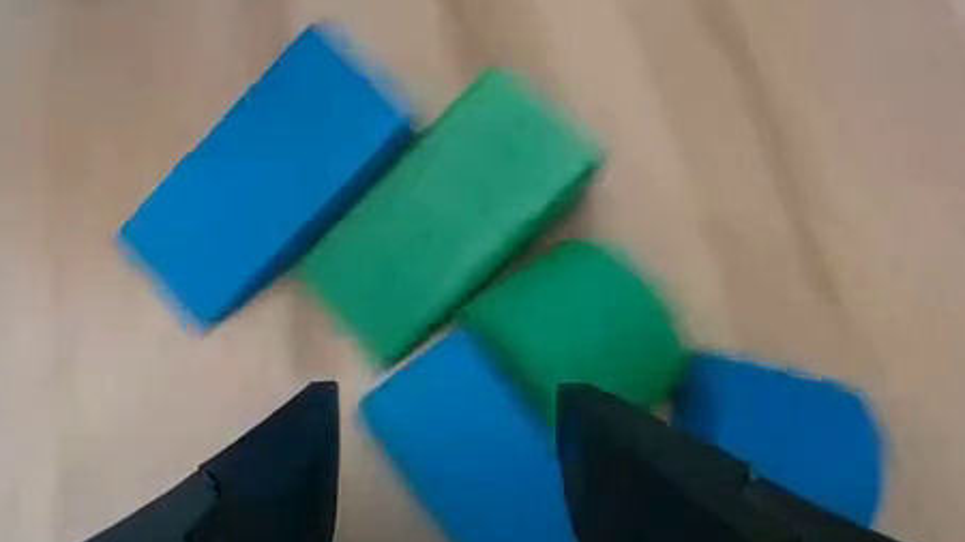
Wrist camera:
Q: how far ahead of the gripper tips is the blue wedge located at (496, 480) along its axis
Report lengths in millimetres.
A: 6 millimetres
